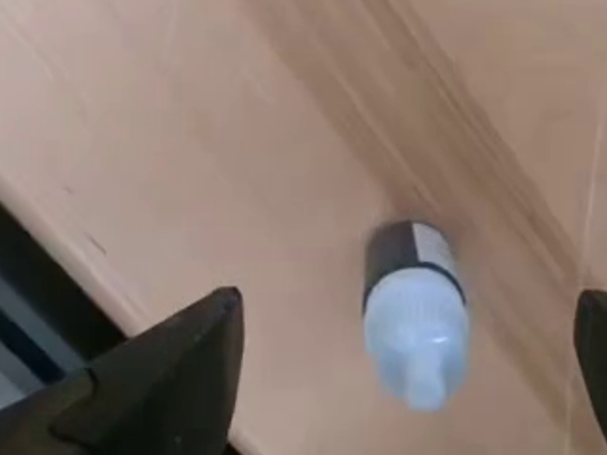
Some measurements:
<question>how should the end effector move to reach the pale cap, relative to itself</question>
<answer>Left 0.1 inches, up 0.4 inches and back 0.6 inches.</answer>
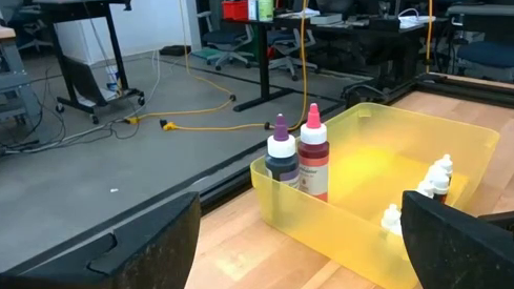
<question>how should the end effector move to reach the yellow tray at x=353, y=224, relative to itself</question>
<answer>Right 2.3 inches, down 4.0 inches and forward 5.9 inches.</answer>
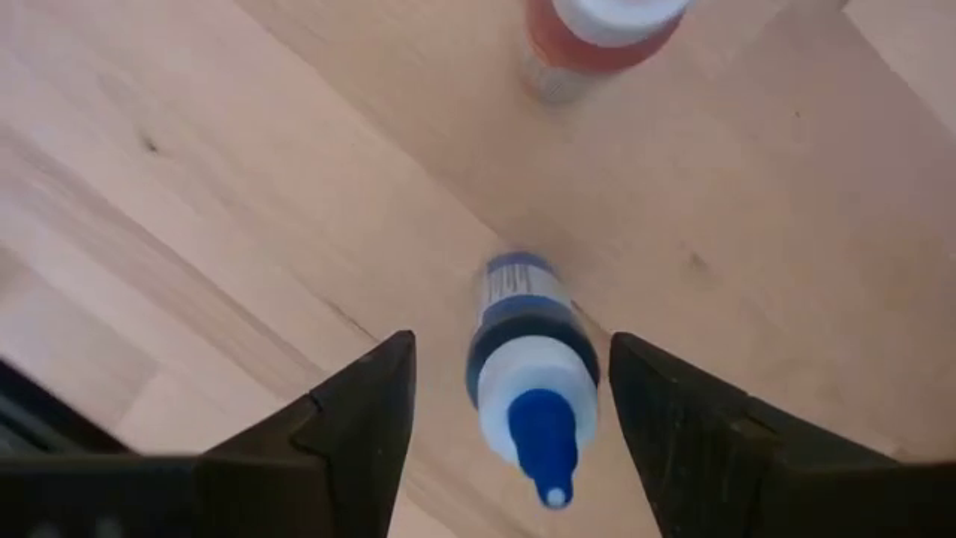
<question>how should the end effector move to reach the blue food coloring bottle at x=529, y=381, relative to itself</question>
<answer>Right 0.0 inches, down 0.0 inches and back 0.4 inches.</answer>
